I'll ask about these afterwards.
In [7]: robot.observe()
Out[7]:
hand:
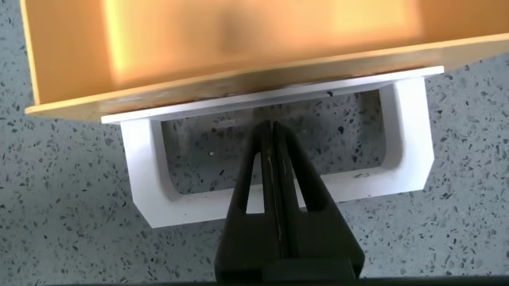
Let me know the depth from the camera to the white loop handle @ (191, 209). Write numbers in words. thirteen centimetres
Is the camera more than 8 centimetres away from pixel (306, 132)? yep
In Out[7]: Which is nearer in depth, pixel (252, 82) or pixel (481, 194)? pixel (252, 82)
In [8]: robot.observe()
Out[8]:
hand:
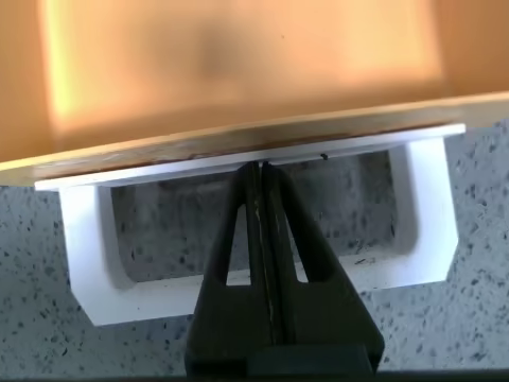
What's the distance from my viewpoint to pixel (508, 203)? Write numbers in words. seventeen centimetres
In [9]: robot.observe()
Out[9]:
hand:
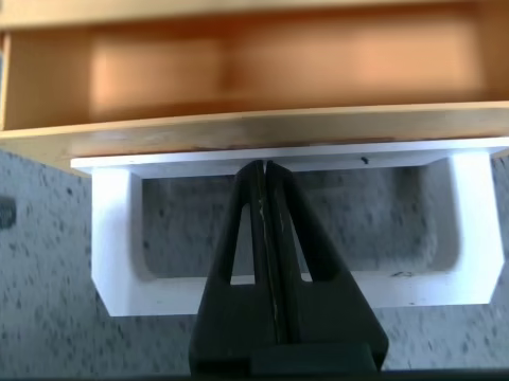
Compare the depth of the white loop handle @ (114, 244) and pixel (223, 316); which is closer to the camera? pixel (223, 316)
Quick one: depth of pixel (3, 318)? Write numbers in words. sixteen centimetres
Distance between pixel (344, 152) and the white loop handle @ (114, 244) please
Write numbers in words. eight centimetres
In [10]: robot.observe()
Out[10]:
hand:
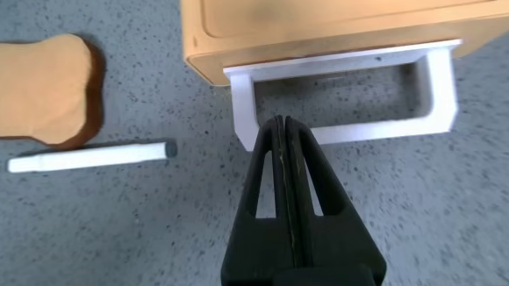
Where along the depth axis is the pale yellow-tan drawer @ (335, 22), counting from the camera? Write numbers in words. sixteen centimetres
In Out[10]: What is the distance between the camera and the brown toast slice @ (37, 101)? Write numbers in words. twenty-four centimetres
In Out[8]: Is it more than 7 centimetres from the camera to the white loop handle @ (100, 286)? yep
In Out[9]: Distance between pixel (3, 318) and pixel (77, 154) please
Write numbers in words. eleven centimetres
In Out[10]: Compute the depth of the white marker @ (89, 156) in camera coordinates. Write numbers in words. twenty-four centimetres
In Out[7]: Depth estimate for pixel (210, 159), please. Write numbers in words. sixteen centimetres
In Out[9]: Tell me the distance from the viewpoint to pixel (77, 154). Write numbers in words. ten centimetres
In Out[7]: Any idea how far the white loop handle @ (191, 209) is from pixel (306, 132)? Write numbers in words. eight centimetres
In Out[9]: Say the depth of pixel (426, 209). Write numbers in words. seventeen centimetres
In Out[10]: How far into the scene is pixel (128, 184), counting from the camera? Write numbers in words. twenty-five centimetres
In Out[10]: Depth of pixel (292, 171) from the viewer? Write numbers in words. nine centimetres
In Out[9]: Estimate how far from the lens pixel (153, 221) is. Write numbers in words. sixteen centimetres
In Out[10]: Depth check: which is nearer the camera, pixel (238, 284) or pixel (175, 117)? pixel (238, 284)
